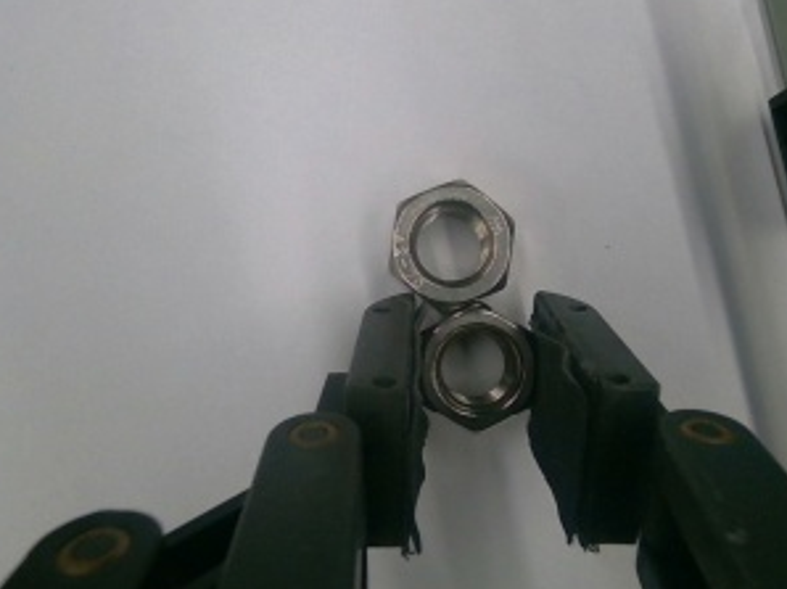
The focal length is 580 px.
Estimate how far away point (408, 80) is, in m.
0.111
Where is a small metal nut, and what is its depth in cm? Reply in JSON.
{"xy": [450, 202], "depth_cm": 10.2}
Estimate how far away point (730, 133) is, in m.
0.114
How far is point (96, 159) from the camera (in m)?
0.109
